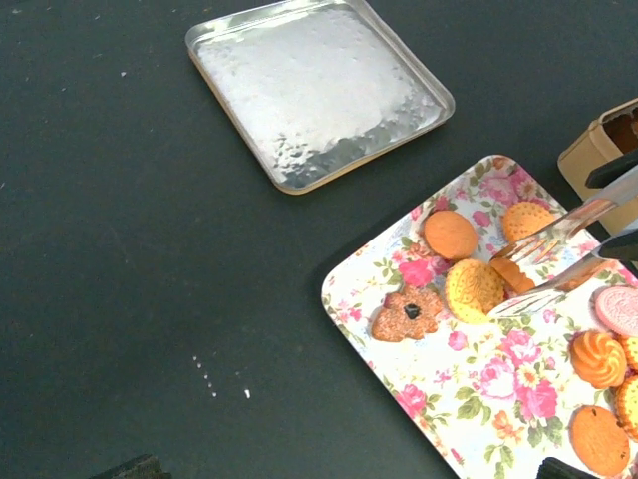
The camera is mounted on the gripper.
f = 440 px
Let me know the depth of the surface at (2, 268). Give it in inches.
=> 11.9
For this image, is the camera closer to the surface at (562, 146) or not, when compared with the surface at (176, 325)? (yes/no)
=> no
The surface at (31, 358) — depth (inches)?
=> 11.0
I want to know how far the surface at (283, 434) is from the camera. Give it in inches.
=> 10.7
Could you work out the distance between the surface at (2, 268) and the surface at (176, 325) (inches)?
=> 4.8
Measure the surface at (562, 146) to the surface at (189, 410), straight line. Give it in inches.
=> 15.2
